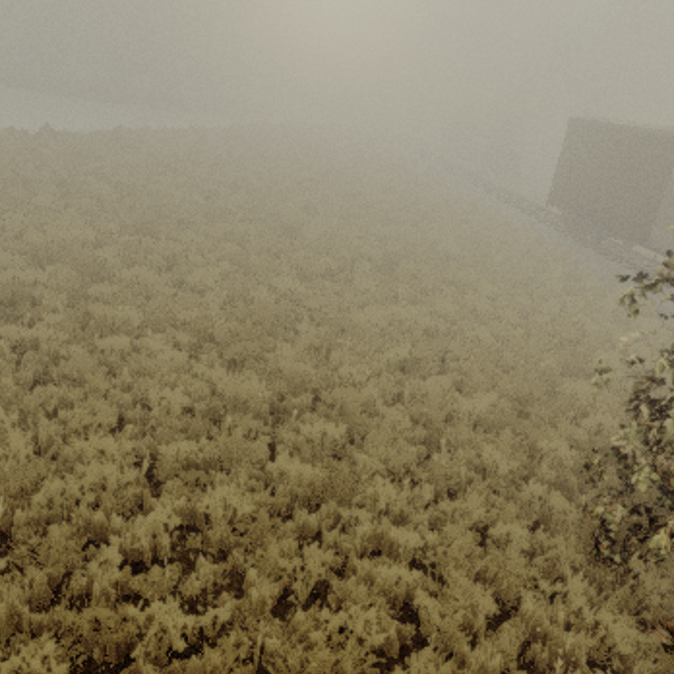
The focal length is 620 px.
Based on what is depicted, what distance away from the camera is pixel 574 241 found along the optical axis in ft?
83.9

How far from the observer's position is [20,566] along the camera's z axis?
606cm

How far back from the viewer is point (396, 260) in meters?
18.1

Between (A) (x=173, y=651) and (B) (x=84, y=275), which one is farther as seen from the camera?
(B) (x=84, y=275)

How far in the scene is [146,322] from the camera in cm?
1185

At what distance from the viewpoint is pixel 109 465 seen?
22.6 feet

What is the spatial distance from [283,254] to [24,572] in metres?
12.0

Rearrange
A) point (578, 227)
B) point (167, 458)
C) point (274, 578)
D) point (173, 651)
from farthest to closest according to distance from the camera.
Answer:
point (578, 227) → point (167, 458) → point (274, 578) → point (173, 651)

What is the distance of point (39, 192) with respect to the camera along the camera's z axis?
61.4 feet

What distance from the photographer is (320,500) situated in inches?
298

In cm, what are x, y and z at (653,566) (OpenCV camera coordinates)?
(343, 248, 640)

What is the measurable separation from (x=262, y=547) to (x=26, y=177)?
18.3 metres

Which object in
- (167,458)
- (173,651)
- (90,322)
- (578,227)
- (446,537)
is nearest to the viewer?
(173,651)

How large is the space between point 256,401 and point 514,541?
4.17 metres

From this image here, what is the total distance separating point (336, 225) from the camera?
21.7 metres

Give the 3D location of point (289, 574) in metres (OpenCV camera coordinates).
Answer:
(-0.47, 2.47, 6.49)

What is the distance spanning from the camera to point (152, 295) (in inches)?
515

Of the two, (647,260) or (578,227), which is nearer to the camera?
(647,260)

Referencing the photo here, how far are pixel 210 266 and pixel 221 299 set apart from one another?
140 cm

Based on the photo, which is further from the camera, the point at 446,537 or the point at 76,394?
the point at 76,394
